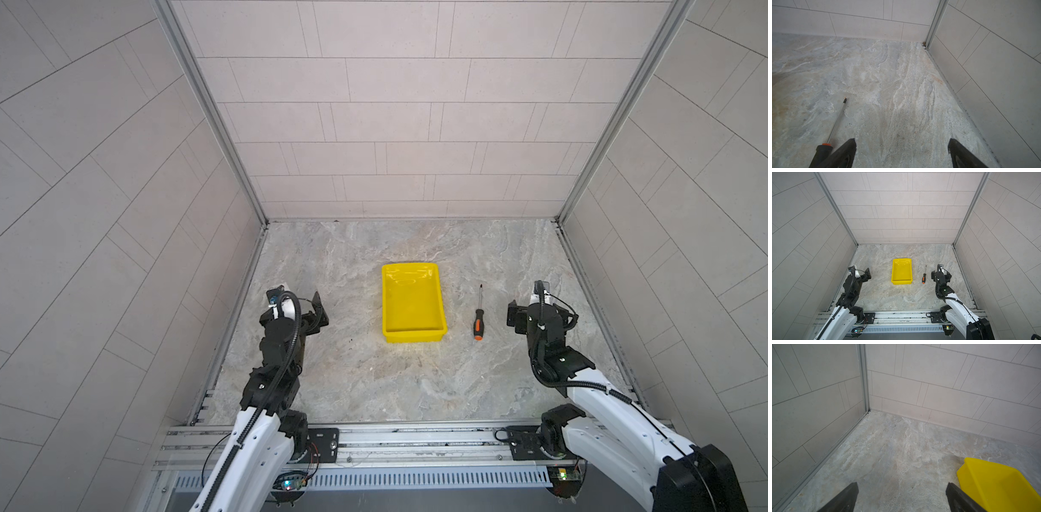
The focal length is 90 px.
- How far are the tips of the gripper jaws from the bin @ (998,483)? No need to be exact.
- ~0.41 meters
